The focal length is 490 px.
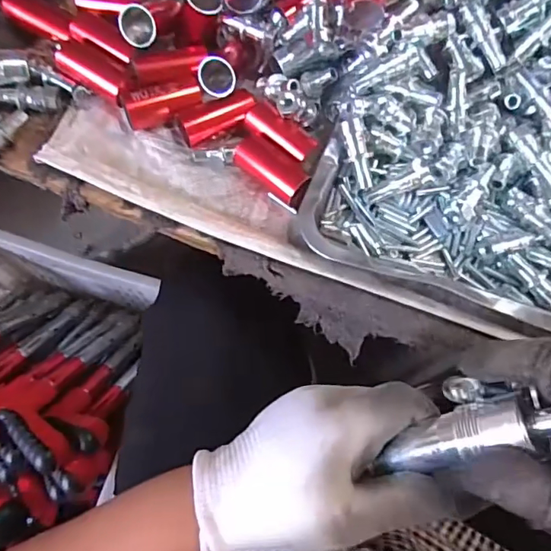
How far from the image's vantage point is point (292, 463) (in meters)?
0.239

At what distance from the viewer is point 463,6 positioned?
370 mm

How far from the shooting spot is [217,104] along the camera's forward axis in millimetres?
400

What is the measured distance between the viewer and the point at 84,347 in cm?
75.7

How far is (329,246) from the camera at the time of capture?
355 mm

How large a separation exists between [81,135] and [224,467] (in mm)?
289

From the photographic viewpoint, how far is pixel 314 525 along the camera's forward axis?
231 millimetres

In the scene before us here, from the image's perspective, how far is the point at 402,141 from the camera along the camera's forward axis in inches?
14.93

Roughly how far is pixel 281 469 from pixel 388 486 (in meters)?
0.052

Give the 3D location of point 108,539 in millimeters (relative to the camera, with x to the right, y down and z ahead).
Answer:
(-92, 146, 273)

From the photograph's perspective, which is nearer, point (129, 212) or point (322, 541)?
point (322, 541)

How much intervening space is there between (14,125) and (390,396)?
346 mm

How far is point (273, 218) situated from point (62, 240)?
74.9cm

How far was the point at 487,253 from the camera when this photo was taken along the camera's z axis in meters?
0.363

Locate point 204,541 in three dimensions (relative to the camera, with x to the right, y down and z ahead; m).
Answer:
(-0.035, 0.130, 0.242)

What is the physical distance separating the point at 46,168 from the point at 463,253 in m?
0.334

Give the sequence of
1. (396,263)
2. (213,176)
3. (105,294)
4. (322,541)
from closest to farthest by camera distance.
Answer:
(322,541) → (396,263) → (213,176) → (105,294)

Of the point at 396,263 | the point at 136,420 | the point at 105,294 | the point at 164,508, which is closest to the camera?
the point at 164,508

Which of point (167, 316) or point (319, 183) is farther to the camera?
point (167, 316)

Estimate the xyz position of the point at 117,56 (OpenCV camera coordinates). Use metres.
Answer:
(-0.129, -0.179, 0.403)

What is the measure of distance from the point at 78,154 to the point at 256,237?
0.156 m

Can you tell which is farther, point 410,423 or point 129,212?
point 129,212

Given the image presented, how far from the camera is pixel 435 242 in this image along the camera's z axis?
0.384 m
